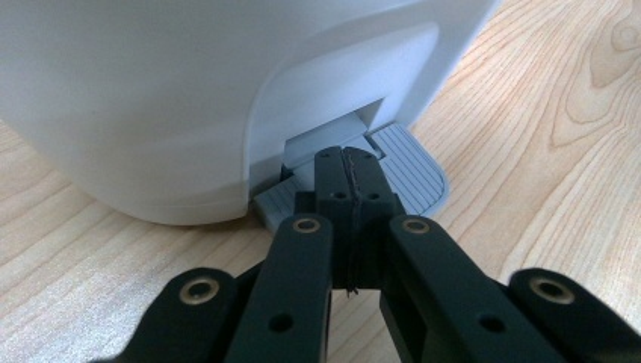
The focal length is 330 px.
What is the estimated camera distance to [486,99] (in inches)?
6.71

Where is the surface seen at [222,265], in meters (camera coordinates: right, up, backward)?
(-0.031, -0.027, -0.106)

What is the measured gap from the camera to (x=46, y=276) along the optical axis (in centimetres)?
9.7

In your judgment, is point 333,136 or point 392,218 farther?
point 333,136

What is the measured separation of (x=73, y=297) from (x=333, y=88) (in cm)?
9.6

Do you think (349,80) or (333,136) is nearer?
(349,80)

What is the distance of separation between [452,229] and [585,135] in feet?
0.345

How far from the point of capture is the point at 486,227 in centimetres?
13.0

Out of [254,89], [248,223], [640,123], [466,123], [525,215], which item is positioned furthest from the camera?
[640,123]

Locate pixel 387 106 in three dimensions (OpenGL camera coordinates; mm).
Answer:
(25, 27, -121)

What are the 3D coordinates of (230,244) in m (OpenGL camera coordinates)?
(-0.030, -0.021, -0.110)

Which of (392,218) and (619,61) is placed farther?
(619,61)

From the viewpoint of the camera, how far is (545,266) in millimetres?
125

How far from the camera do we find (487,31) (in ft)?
0.675

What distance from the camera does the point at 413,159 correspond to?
112 mm

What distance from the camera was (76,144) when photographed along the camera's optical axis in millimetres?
69

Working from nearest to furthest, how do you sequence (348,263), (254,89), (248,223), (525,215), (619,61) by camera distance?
(254,89), (348,263), (248,223), (525,215), (619,61)

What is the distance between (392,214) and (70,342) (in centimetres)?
9.4

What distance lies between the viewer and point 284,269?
0.202ft

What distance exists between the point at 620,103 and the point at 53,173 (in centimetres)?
28.1

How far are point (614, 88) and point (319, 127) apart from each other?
198 millimetres

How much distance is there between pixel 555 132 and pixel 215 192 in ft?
0.558

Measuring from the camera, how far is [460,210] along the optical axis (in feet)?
0.431
